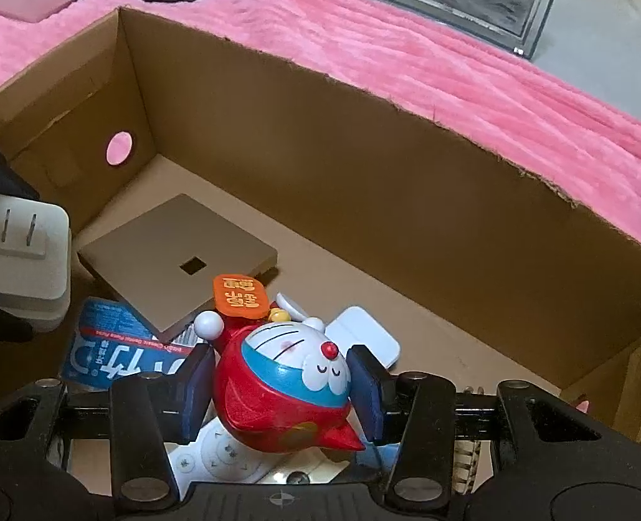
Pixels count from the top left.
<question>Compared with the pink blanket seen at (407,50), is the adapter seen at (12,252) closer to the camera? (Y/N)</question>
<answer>Y</answer>
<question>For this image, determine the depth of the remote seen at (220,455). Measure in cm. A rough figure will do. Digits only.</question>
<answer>21</answer>
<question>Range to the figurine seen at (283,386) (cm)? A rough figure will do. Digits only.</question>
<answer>12</answer>
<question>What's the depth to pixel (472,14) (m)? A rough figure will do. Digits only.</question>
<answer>0.48</answer>
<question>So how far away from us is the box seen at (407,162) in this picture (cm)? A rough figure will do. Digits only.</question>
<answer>20</answer>
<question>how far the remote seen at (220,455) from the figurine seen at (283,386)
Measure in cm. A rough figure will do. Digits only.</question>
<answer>12</answer>
